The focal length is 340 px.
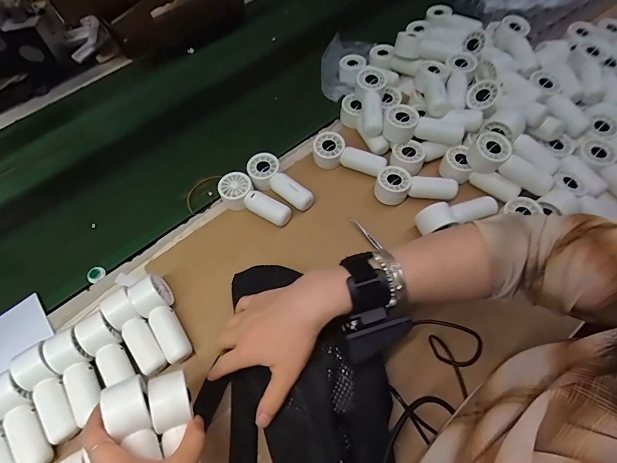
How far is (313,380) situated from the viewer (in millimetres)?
316

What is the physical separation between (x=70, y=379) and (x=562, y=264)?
50.1 cm

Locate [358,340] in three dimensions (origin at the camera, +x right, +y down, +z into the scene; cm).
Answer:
(4.5, 9.7, 30.7)

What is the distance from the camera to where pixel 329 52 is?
63.0cm

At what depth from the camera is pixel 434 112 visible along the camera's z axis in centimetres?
49.0

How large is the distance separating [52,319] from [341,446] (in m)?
0.400

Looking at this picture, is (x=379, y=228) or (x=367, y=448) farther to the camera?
(x=379, y=228)

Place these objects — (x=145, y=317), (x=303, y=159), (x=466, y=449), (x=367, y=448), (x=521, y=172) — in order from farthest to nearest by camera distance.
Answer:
(x=303, y=159)
(x=521, y=172)
(x=145, y=317)
(x=367, y=448)
(x=466, y=449)

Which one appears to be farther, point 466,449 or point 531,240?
point 531,240

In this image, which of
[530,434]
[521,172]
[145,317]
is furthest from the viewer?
[521,172]

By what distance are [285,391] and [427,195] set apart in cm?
32.5

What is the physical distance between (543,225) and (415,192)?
0.198 metres

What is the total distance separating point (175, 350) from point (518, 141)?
508 mm

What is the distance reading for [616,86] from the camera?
567 mm

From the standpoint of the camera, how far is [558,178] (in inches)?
18.04

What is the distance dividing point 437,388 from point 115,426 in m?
0.314

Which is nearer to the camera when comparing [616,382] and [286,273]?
[616,382]

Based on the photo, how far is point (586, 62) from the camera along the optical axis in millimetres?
548

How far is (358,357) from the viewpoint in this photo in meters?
0.310

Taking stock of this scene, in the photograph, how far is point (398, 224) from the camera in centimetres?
51.0

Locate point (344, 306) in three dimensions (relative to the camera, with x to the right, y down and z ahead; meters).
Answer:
(0.030, 0.064, 0.293)

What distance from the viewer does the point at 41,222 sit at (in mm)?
884

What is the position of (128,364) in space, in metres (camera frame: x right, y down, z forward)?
(-0.207, 0.152, 0.395)
